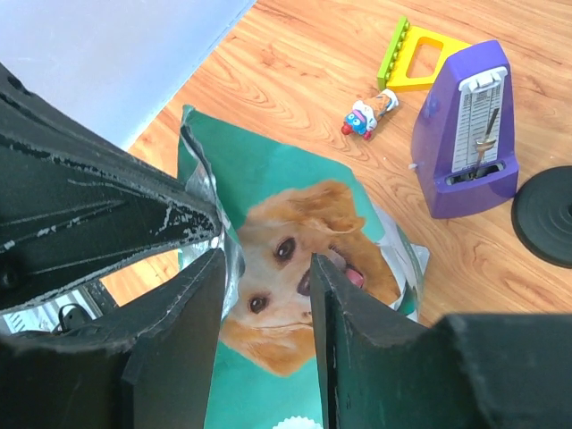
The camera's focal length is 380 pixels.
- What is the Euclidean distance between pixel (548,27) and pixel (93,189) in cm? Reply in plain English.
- I'd say 56.9 centimeters.
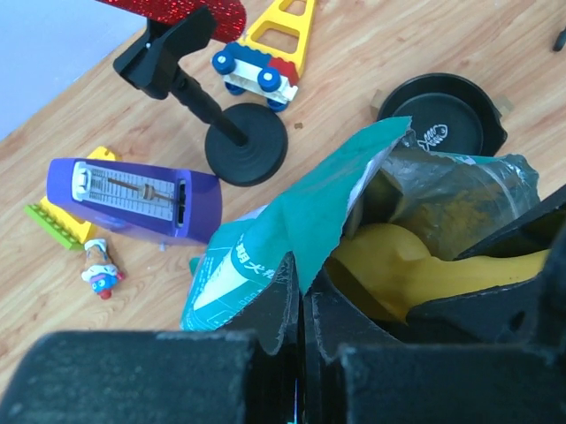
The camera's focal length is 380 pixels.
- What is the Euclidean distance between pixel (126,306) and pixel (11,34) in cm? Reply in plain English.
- I'd say 36.9 centimeters.
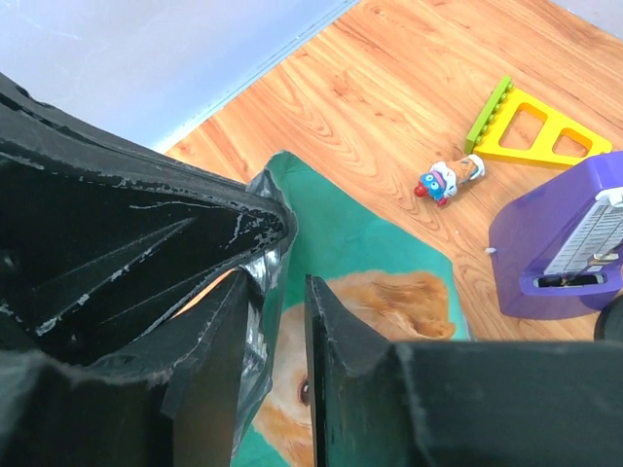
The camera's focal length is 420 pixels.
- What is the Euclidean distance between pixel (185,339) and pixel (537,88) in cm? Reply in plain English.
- I'd say 56.0 centimeters.
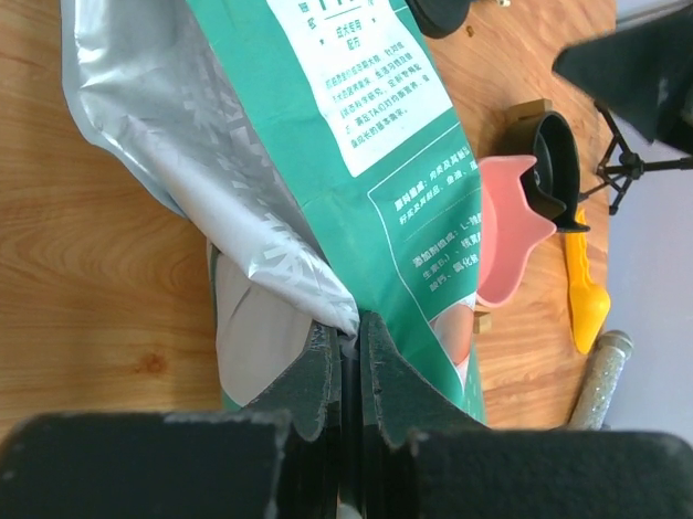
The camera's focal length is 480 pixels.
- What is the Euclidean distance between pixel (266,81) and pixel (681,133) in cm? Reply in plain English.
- I'd say 21.8 centimeters.
